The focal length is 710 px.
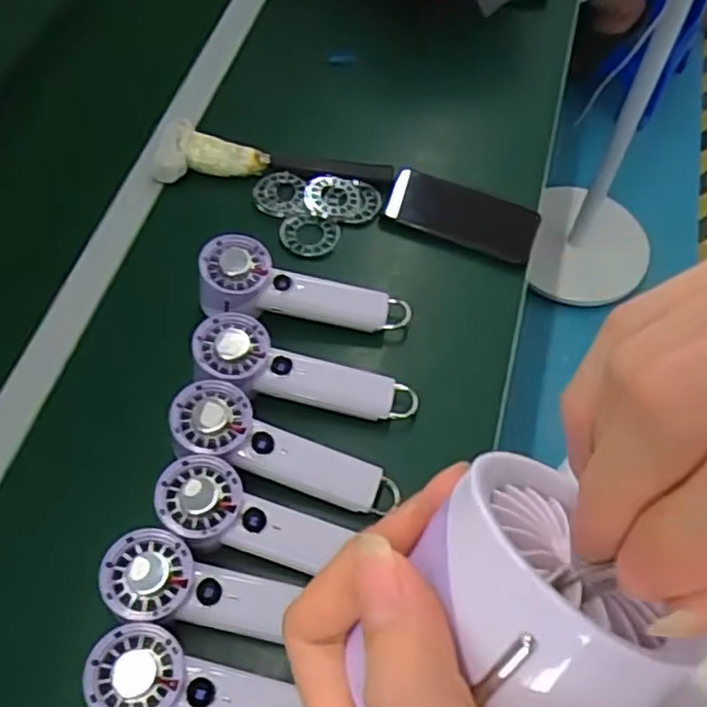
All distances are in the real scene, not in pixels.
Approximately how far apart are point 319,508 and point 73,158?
5.995ft

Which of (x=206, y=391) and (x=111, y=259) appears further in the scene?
(x=111, y=259)

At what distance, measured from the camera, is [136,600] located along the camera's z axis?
49.2 centimetres

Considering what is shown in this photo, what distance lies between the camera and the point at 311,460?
575 millimetres

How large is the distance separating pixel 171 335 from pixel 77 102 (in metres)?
1.399

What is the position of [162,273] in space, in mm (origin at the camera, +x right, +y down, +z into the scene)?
(-210, -88, 776)

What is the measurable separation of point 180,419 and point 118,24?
1522 millimetres

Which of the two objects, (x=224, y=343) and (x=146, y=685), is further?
(x=224, y=343)

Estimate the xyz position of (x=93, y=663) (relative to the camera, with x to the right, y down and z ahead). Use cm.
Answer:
(-17.2, 20.6, 46.8)

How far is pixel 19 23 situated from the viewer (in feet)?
5.354

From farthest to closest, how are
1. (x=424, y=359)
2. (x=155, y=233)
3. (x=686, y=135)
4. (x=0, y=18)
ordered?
(x=686, y=135) → (x=0, y=18) → (x=155, y=233) → (x=424, y=359)

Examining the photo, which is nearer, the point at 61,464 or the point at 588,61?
the point at 61,464

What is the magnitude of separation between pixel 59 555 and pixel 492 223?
598mm

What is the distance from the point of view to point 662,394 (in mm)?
114

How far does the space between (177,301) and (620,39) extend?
1.598 meters

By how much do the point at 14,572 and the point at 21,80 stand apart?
1.449 m

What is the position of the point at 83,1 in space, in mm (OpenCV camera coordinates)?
(-618, -805, 1615)

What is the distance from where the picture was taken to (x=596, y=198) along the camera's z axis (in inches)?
73.11

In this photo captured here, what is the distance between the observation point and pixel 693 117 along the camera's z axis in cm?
212.7

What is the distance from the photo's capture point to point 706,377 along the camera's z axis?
0.368 feet

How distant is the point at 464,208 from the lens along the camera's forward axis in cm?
74.8

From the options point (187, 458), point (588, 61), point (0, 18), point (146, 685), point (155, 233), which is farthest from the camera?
point (588, 61)

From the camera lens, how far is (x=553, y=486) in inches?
7.38
